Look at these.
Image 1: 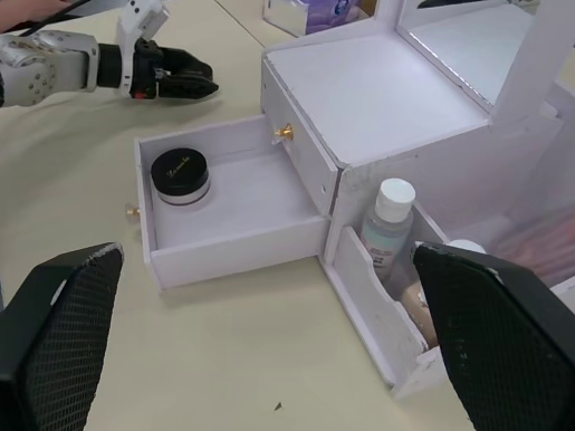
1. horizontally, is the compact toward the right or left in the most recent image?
left
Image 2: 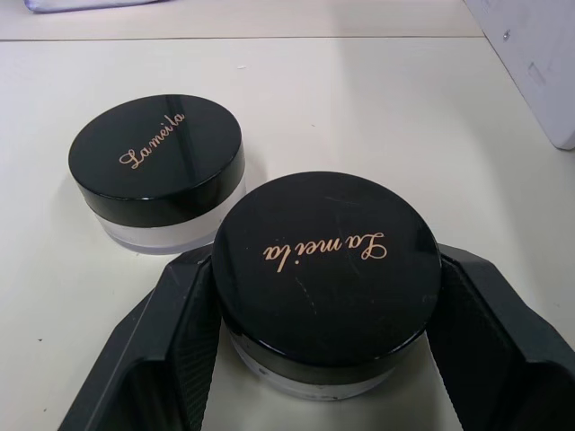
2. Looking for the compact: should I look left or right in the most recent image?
left
